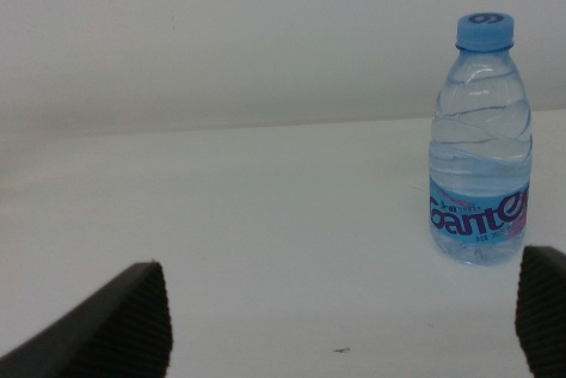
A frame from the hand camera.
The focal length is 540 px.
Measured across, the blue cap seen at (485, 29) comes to 0.030 meters.
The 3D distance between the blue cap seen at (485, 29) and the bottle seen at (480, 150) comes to 0.071 meters.
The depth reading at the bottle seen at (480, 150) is 0.327 meters.
